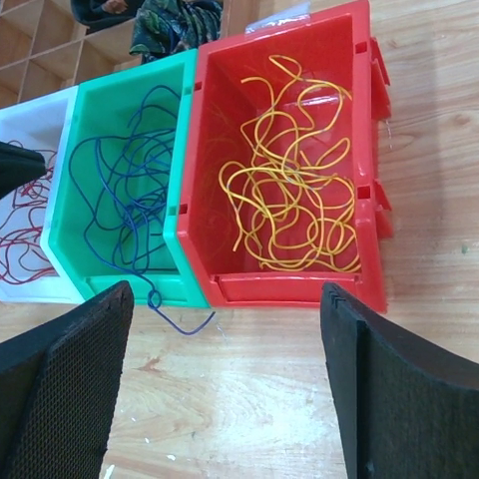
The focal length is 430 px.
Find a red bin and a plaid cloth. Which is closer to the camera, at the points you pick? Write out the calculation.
Red bin: pixel (328, 40), depth ≈ 27.1 cm
Plaid cloth: pixel (176, 25), depth ≈ 34.8 cm
Compare the depths: 27.1 < 34.8
Closer: red bin
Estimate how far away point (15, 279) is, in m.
0.39
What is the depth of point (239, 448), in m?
0.30
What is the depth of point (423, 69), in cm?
30.6
